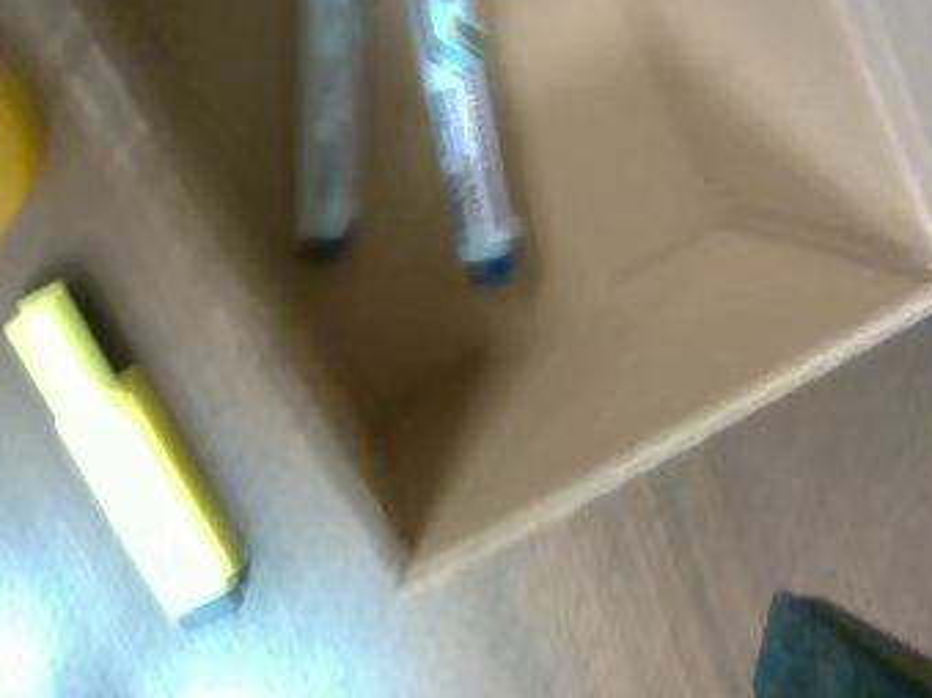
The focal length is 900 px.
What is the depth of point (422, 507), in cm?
21.3
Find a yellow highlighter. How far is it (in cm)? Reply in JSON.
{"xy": [116, 432], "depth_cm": 27.2}
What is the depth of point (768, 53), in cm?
21.5
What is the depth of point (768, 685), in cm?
9.4
